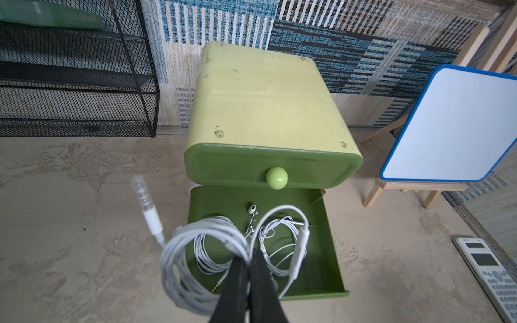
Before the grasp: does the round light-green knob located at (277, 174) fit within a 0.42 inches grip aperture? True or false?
false

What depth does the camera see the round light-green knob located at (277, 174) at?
189 millimeters

